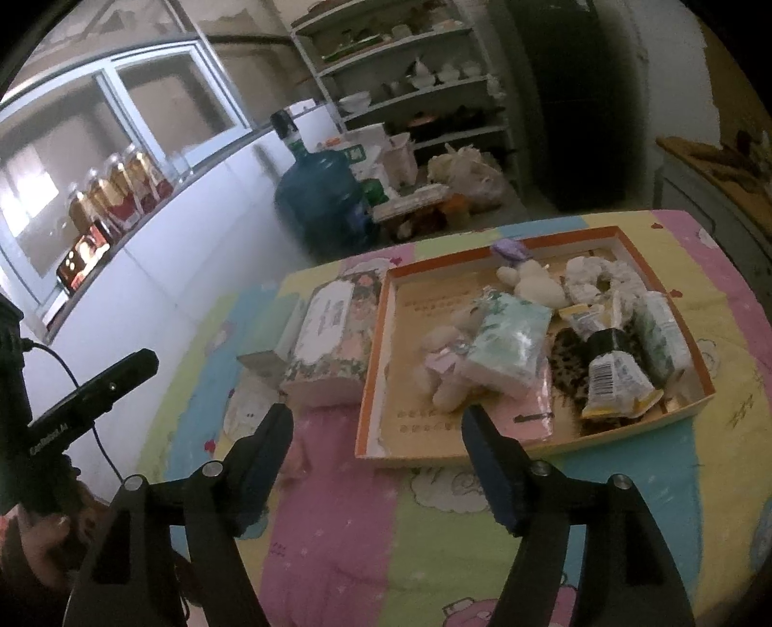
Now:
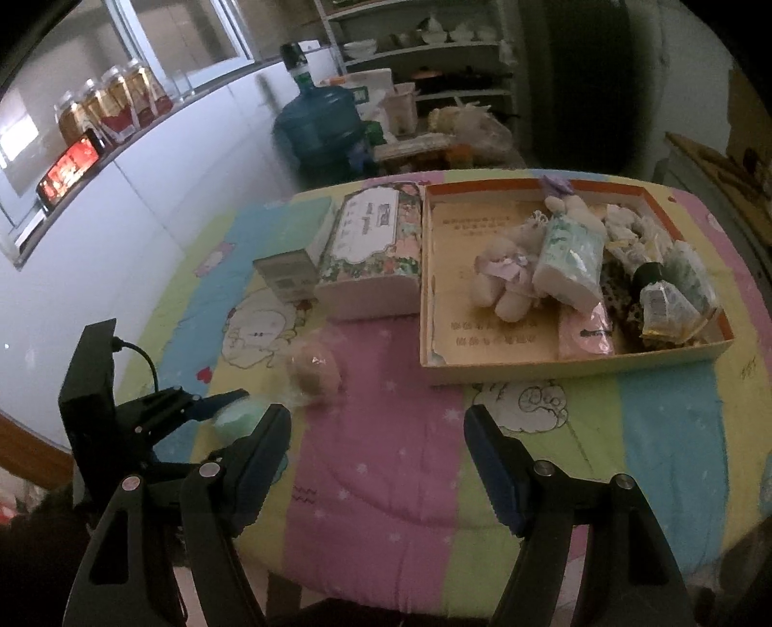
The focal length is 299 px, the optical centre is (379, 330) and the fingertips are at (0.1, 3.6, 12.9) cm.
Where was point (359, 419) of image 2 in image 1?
[318, 494]
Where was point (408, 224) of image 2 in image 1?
[357, 322]
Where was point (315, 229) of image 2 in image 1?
[282, 329]
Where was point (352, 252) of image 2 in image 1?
[308, 353]
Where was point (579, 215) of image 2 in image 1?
[528, 286]
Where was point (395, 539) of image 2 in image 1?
[341, 590]
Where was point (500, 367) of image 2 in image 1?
[428, 459]
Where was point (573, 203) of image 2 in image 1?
[526, 270]
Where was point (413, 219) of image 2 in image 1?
[363, 314]
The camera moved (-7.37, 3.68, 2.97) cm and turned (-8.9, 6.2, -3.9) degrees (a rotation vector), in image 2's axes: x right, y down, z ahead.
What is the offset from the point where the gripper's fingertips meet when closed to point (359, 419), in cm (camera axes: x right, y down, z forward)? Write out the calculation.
Match in image 1: (318, 494)
Lens distortion: too large to triangulate
Depth by eye ≈ 21.8 cm
Right of the camera ≈ -1.5 cm
Down from the camera ≈ 6.7 cm
Offset = (right, down, depth) - fingertips = (-1.5, 6.7, 21.8) - (0.1, 3.6, 12.9) = (-1.6, 3.1, 8.9) cm
Would the fingertips close on that exact spot? no
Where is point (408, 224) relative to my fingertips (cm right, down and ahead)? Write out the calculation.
Match in image 1: (357, 322)
Lens distortion: small
Without the rotation = (357, 322) rotated by (8.9, -6.2, 3.9) degrees = (326, 272)
Shift in x = 326 - 408 = -82 px
Pixels from centre = 326 - 379 = -53 px
Depth = (focal length × move right - pixels from centre × move ahead) / shift = (299 × (-7.37) - (-53) × 2.97) / (-82) = (-2203.63 - (-157.41)) / (-82) = -2046.22 / (-82) = 25.0 cm
Right of the camera ≈ 2.5 cm
Down from the camera ≈ -9.2 cm
Offset = (right, down, depth) - fingertips = (2.5, -9.2, 25.0) - (0.1, 3.6, 12.9) = (2.4, -12.8, 12.1) cm
Would the fingertips close on that exact spot? no
